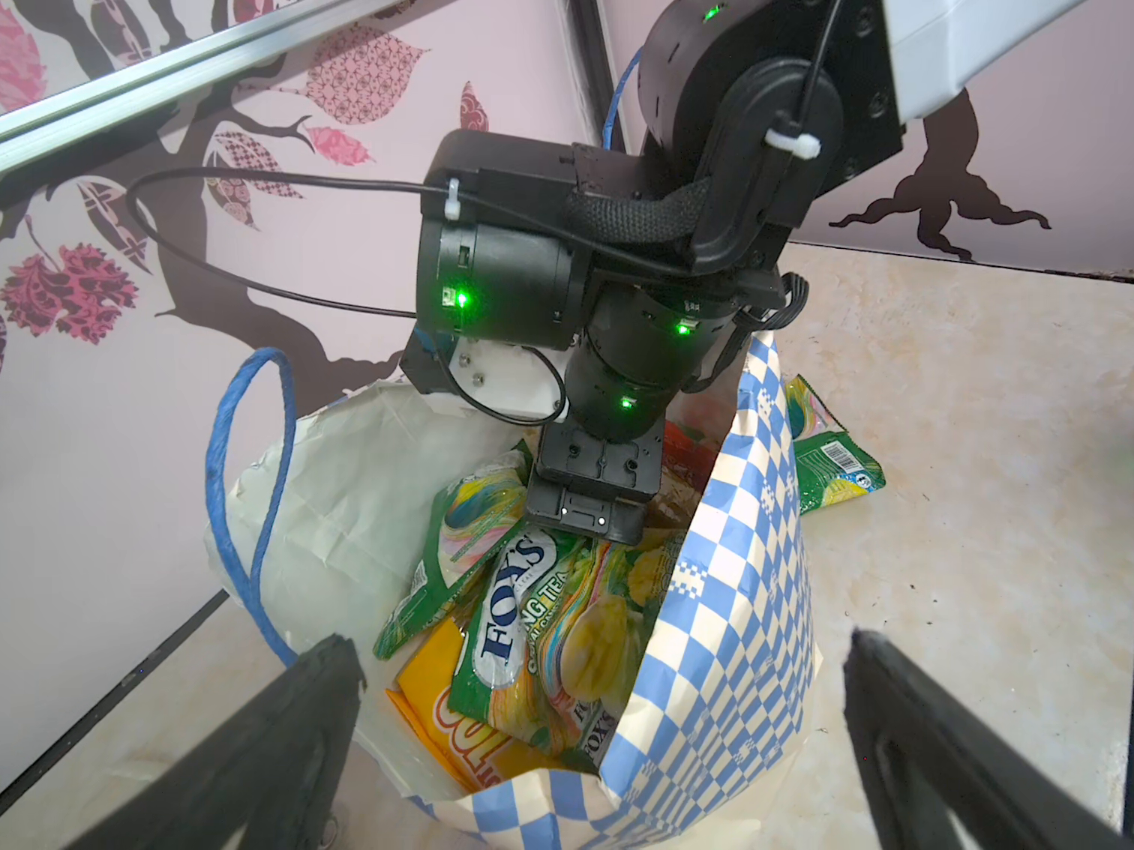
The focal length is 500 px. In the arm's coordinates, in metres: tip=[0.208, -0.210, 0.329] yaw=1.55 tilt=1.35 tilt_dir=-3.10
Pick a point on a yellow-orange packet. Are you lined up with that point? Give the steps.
Yellow-orange packet: pixel (427, 683)
Going straight down, the gripper lands: below the image
Error right in the image ≈ -0.162 m
Error up in the image ≈ 0.084 m
Image right, in the arm's axes = (cos(yaw), sin(yaw)) = (cos(1.55), sin(1.55)) = (0.021, 1.000)
Image up, in the arm's axes = (-sin(yaw), cos(yaw)) = (-1.000, 0.021)
Move = error right · image right + error up · image up = -0.162 · (0.021, 1.000) + 0.084 · (-1.000, 0.021) = (-0.087, -0.160) m
New position = tip + move = (0.208, -0.210) + (-0.087, -0.160) = (0.121, -0.370) m
Distance to move = √((-0.087)² + (-0.160)²) = 0.182 m
Lined up (within 0.02 m)? 0.182 ≥ 0.02, so no
